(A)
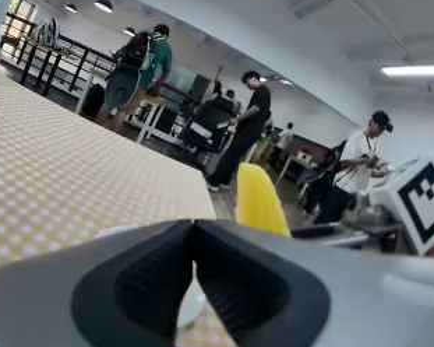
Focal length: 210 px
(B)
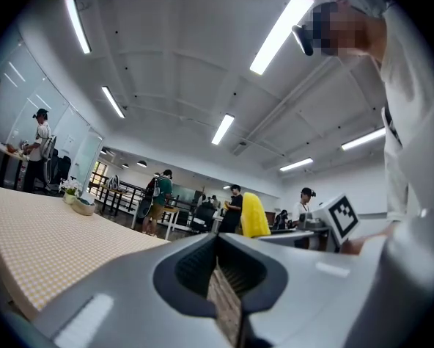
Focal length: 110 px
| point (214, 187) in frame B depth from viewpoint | 19.1ft. |
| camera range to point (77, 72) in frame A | 9.2ft. |
